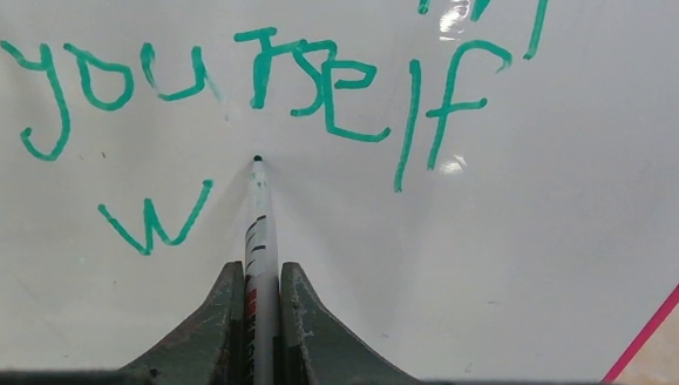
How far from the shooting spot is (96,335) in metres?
0.234

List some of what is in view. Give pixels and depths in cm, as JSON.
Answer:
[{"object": "slim white marker", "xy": [258, 211], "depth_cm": 16.7}]

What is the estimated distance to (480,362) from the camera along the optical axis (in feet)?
0.893

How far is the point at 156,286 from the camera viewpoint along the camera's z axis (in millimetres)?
220

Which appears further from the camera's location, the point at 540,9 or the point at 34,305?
the point at 34,305

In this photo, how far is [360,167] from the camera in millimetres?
197

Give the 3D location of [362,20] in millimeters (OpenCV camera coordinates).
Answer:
(7, -55, 166)

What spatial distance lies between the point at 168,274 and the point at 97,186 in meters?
0.052

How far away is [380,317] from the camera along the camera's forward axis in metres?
0.246

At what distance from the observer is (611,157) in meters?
0.208

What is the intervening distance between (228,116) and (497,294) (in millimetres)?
150

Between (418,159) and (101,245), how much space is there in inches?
5.30

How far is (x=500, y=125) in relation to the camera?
0.636ft

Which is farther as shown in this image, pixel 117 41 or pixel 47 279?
pixel 47 279

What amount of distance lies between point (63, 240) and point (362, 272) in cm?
12.9

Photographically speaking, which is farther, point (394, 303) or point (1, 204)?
point (394, 303)

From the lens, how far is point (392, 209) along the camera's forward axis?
0.210 metres

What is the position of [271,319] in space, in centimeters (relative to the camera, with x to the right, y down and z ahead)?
(-1.4, 2.5, 9.8)
